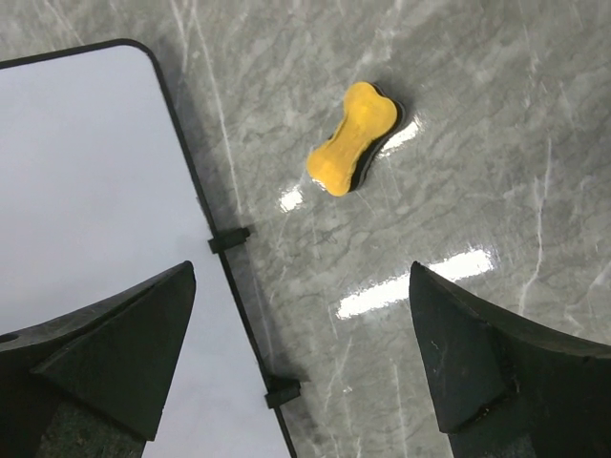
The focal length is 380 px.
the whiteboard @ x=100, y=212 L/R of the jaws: Left
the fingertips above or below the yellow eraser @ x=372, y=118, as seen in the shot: Below
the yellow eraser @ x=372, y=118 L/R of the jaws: Right
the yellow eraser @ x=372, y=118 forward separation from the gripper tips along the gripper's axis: 12 centimetres
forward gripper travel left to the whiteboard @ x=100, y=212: 12 centimetres
